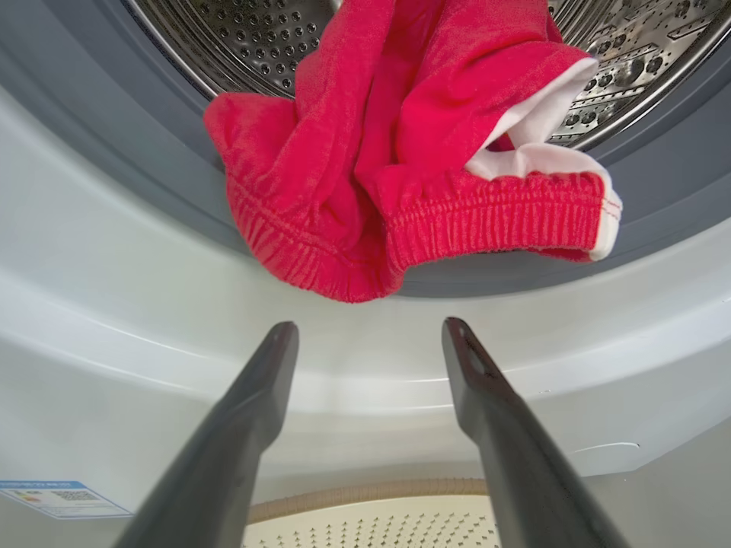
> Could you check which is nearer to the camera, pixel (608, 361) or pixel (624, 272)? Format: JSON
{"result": "pixel (624, 272)"}
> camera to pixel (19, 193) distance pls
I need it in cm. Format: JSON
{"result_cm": 11}
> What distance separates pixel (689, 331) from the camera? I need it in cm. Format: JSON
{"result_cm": 18}
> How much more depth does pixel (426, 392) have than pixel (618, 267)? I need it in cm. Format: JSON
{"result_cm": 4}
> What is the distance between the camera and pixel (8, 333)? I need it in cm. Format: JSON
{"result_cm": 13}
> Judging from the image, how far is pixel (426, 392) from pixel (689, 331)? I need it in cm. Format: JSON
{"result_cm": 14}
